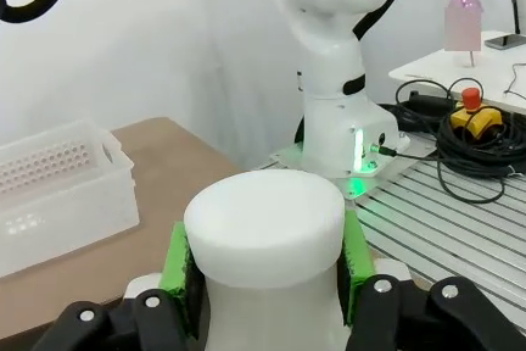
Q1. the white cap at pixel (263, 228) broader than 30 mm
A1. yes

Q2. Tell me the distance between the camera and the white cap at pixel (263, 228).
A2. approximately 121 mm

